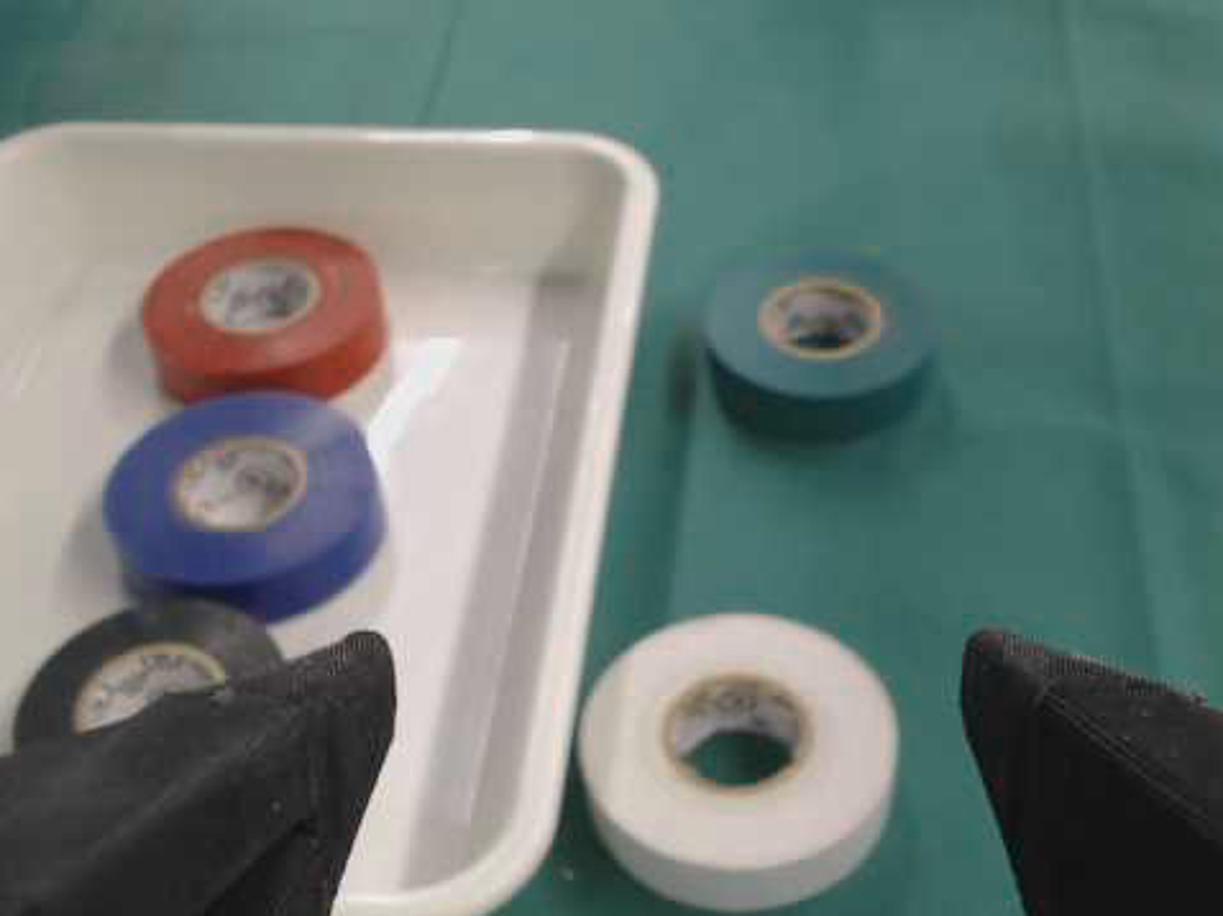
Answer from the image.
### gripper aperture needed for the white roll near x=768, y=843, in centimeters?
7.4 centimeters.

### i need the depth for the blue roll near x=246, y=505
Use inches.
18.5 inches.

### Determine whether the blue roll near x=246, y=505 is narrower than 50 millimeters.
No.

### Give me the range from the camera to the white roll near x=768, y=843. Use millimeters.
369 millimeters.

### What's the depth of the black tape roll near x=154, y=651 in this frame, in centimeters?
41.1 centimeters.

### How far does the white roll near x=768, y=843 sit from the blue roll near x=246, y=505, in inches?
7.6 inches.

